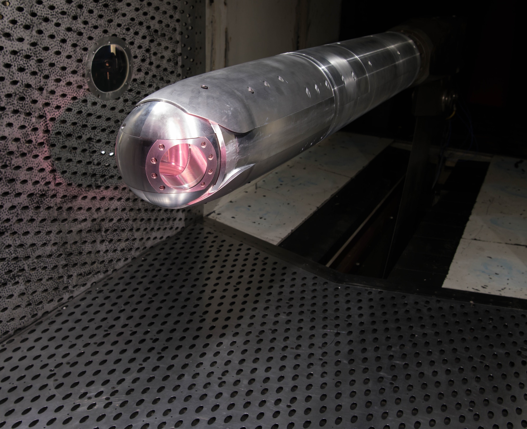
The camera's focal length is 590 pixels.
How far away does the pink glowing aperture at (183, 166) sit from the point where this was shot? 94.2 centimeters
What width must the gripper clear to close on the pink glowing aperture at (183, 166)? 7.7 centimeters
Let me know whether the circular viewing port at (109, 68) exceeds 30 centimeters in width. no
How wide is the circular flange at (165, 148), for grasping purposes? 11.2 centimeters
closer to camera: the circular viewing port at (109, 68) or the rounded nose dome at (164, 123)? the rounded nose dome
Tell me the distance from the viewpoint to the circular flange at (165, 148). 91.4 centimeters
